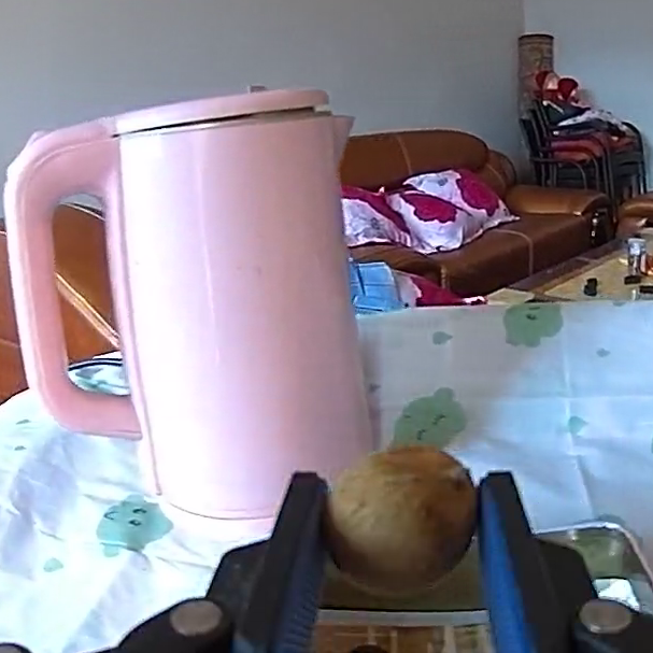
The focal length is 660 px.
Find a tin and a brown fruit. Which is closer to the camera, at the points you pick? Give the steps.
Tin: pixel (620, 543), depth ≈ 25.1 cm
Brown fruit: pixel (401, 516), depth ≈ 10.4 cm
Depths: 10.4 < 25.1
Answer: brown fruit
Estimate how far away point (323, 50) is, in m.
3.081
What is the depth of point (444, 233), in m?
2.740
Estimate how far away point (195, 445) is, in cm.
32.9
